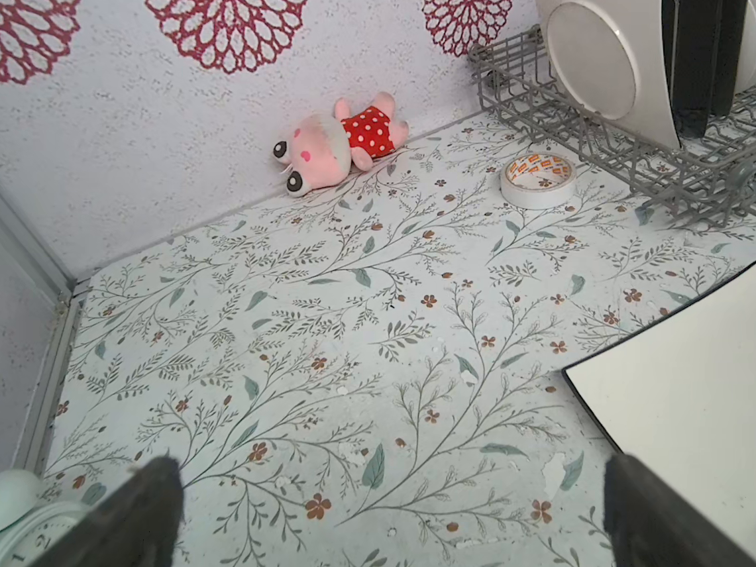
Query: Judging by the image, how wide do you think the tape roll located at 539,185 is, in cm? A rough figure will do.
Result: 9
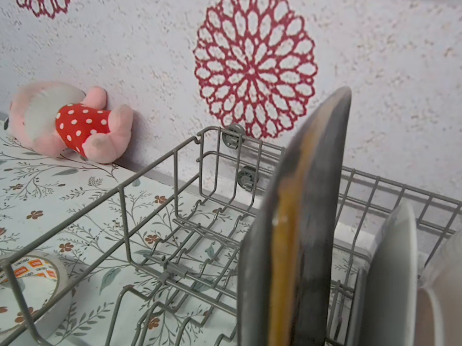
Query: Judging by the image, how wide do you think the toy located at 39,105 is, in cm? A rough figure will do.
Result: 10
